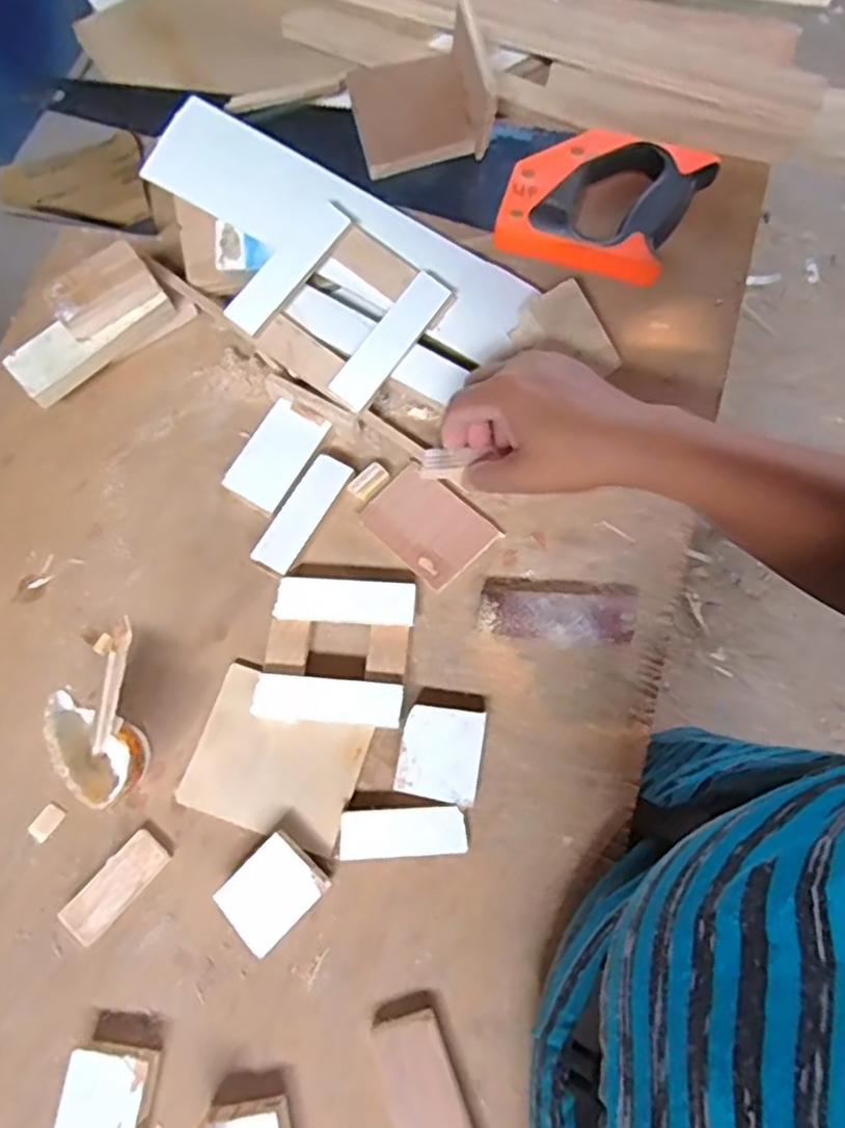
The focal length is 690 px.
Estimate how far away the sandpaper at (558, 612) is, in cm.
44.4
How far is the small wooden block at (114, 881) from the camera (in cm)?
40.9
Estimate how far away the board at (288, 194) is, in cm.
49.6
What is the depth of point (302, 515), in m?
0.457
